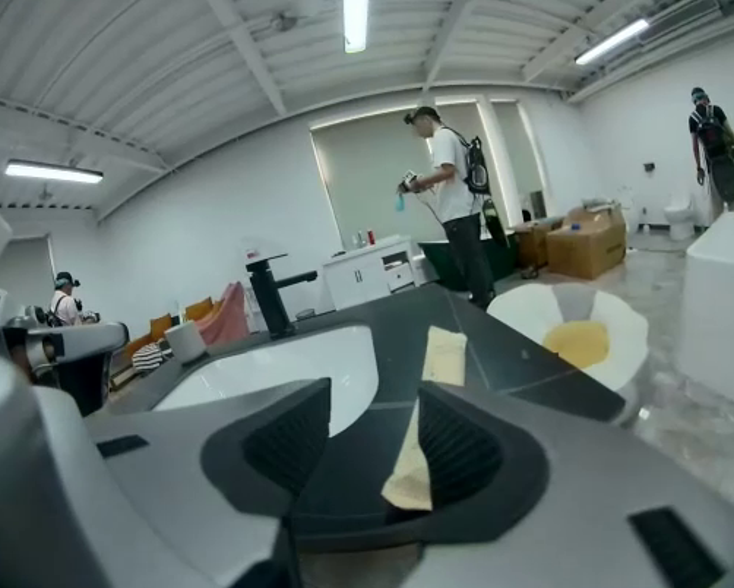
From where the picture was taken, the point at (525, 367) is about 0.20 metres away.
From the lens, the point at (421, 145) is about 2.66 metres away.
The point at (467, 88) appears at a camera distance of 2.34 metres.
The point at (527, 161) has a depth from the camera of 2.73 metres.
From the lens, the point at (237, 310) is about 1.99 metres away.
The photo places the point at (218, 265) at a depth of 2.73 metres.
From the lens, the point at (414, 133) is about 2.61 metres away.
